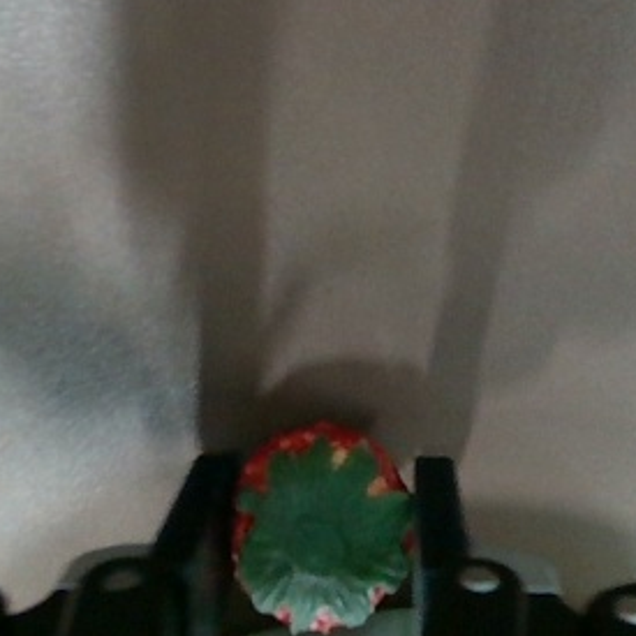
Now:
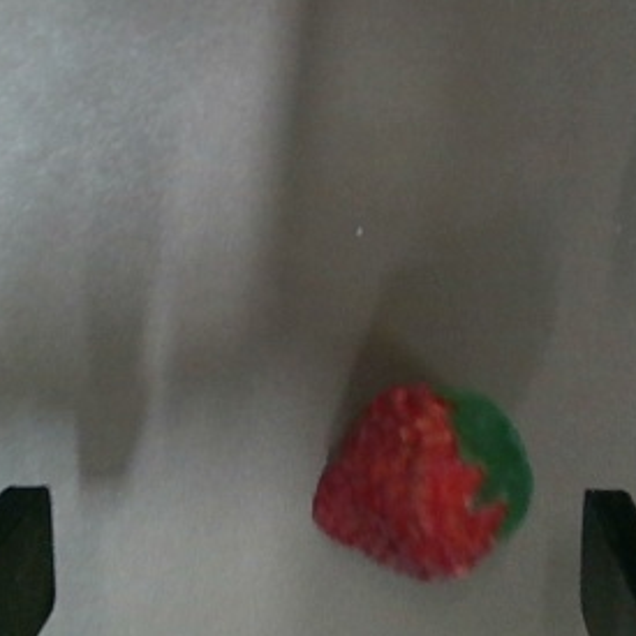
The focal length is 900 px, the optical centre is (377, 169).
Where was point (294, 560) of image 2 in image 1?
out of view
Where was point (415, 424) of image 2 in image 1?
moved
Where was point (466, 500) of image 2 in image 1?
moved
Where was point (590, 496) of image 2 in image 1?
on the gripper
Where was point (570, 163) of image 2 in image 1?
out of view
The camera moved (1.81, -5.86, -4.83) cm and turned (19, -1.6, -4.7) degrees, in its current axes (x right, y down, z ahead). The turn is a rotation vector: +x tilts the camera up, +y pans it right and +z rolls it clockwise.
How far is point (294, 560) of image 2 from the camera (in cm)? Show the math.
In image 1: out of view, so can't triangulate
Depth by eye ≈ 17.4 cm
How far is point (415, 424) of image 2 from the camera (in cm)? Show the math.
In image 1: it moved, so can't triangulate
Depth by eye ≈ 16.0 cm
